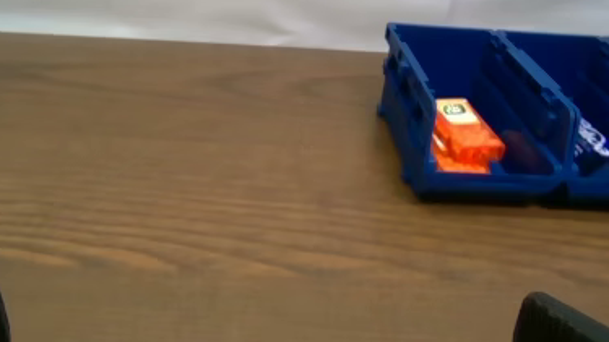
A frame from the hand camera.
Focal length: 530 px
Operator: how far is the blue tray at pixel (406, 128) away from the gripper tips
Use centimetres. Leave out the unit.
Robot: 33.5
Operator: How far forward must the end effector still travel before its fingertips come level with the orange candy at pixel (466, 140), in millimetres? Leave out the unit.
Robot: 280
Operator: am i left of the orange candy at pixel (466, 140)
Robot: yes
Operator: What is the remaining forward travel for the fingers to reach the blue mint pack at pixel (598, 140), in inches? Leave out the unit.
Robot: 11.9
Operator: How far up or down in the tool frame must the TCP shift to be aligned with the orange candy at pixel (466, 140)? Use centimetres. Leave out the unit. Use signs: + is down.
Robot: 10.5
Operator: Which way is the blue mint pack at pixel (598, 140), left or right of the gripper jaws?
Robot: right
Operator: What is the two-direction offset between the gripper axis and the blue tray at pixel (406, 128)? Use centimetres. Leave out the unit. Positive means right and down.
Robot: (10.2, 10.7)
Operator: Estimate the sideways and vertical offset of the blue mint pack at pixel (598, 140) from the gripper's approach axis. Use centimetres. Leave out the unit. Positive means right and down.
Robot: (24.9, 11.3)
